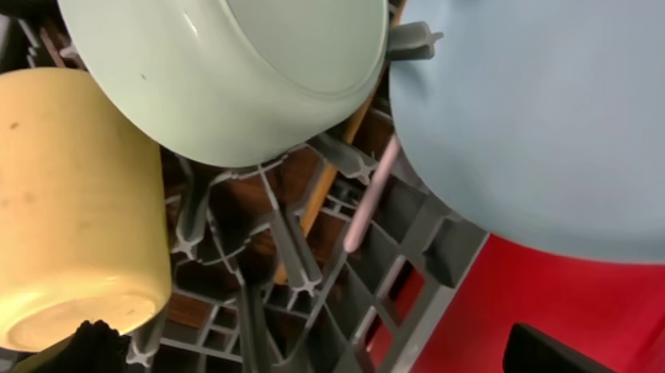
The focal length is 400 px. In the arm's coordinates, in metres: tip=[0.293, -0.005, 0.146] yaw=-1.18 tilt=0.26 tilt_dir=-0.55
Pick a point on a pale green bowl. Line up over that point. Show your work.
Pale green bowl: pixel (227, 54)
Spot straight below the gripper: (258, 183)
Gap right in the picture ≈ -0.015 m
Gap up in the picture ≈ 0.067 m
Picture right, in the arm's axes = (cos(yaw), sin(yaw)) = (cos(-1.18), sin(-1.18)) = (0.381, -0.925)
Picture up, in the arm's axes = (-sin(yaw), cos(yaw)) = (0.925, 0.381)
Move = gap right × picture right + gap up × picture up = -0.015 × (0.381, -0.925) + 0.067 × (0.925, 0.381) = (0.056, 0.039) m
New position = tip + move = (0.293, -0.005) + (0.056, 0.039) = (0.349, 0.034) m
Distance to move = √(0.056² + 0.039²) = 0.068 m
Lined up before moving (within 0.02 m)? 0.068 ≥ 0.02, so no
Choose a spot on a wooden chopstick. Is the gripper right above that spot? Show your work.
Wooden chopstick: pixel (313, 208)
Spot straight below the gripper: (258, 183)
Gap right in the picture ≈ 0.029 m
Gap up in the picture ≈ -0.010 m
Picture right, in the arm's axes = (cos(yaw), sin(yaw)) = (cos(-1.18), sin(-1.18)) = (0.381, -0.925)
Picture up, in the arm's axes = (-sin(yaw), cos(yaw)) = (0.925, 0.381)
Move = gap right × picture right + gap up × picture up = 0.029 × (0.381, -0.925) + (-0.010) × (0.925, 0.381) = (0.002, -0.031) m
New position = tip + move = (0.293, -0.005) + (0.002, -0.031) = (0.295, -0.036) m
Distance to move = √(0.002² + (-0.031)²) = 0.031 m
Lined up (within 0.02 m)? 0.031 ≥ 0.02, so no
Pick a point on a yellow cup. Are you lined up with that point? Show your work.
Yellow cup: pixel (54, 202)
Spot straight below the gripper: (258, 183)
Gap right in the picture ≈ -0.069 m
Gap up in the picture ≈ 0.024 m (measured parallel to the ground, though from here the point appears below the landing spot)
Picture right, in the arm's axes = (cos(yaw), sin(yaw)) = (cos(-1.18), sin(-1.18)) = (0.381, -0.925)
Picture up, in the arm's axes = (-sin(yaw), cos(yaw)) = (0.925, 0.381)
Move = gap right × picture right + gap up × picture up = -0.069 × (0.381, -0.925) + 0.024 × (0.925, 0.381) = (-0.004, 0.073) m
New position = tip + move = (0.293, -0.005) + (-0.004, 0.073) = (0.289, 0.068) m
Distance to move = √((-0.004)² + 0.073²) = 0.073 m
Lined up (within 0.02 m)? 0.073 ≥ 0.02, so no
